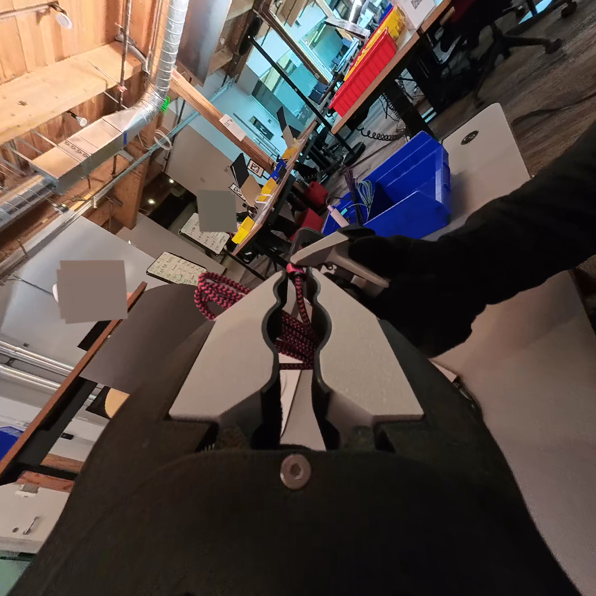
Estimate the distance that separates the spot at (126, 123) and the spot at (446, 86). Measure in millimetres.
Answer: Roughly 3902 millimetres
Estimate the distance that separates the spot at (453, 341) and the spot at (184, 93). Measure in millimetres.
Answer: Roughly 5347 millimetres
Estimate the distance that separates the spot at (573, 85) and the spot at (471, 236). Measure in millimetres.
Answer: Roughly 1911 millimetres
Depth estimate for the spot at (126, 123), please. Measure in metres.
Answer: Roughly 3.445 metres
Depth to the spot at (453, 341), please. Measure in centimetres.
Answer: Roughly 20.6 centimetres
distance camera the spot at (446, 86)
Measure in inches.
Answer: Roughly 82.4 inches
